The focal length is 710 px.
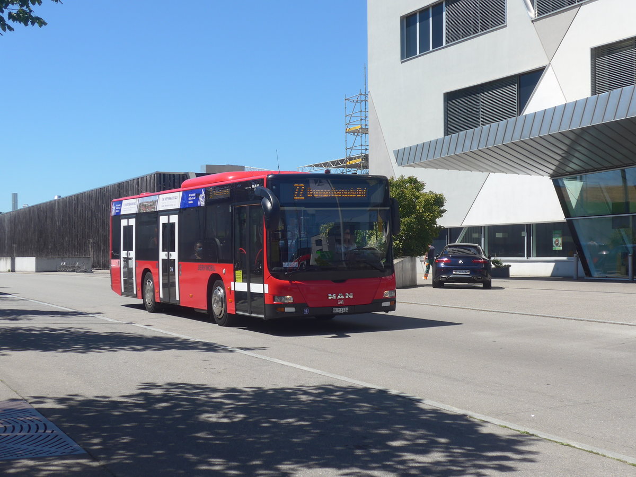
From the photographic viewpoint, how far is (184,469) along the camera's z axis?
482 cm

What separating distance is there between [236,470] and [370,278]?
8113 millimetres

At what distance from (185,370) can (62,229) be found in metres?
70.5

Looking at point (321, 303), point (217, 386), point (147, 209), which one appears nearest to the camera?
point (217, 386)

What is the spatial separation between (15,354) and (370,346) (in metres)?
5.22

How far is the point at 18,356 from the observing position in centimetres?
1014

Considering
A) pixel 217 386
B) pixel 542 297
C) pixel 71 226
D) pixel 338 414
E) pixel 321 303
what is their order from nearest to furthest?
1. pixel 338 414
2. pixel 217 386
3. pixel 321 303
4. pixel 542 297
5. pixel 71 226

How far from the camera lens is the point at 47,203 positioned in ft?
259

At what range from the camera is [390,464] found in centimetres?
488

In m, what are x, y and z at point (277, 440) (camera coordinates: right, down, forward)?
(-0.31, 1.56, 5.49)

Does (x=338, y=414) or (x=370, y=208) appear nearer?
(x=338, y=414)

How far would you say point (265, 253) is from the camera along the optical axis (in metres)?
12.2

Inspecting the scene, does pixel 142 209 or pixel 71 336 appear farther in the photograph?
pixel 142 209

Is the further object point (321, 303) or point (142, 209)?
point (142, 209)

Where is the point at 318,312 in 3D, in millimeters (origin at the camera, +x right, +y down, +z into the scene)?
(5, 1281, 12281)

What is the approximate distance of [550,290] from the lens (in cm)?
2381

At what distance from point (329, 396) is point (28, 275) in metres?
49.2

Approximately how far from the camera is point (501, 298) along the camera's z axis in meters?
20.3

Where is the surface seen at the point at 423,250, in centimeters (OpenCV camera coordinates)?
(416, 49, 2806)

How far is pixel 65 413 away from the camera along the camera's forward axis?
6.47 m

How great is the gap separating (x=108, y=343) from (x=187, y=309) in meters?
7.07

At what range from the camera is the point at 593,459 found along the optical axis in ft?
16.2

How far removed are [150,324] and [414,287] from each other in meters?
14.2
